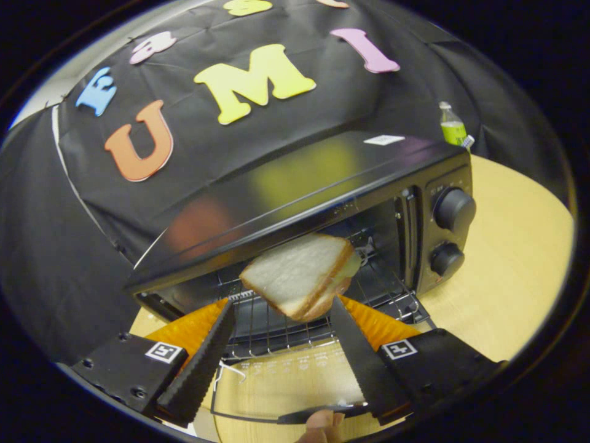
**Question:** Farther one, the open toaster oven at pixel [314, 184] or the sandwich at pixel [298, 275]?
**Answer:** The sandwich lies farther out.

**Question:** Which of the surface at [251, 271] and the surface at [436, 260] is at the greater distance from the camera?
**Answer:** the surface at [251, 271]

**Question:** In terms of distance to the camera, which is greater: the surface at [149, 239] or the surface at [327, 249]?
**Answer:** Looks like the surface at [149, 239].

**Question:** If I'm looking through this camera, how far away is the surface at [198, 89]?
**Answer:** The surface at [198, 89] sits about 0.452 m away.

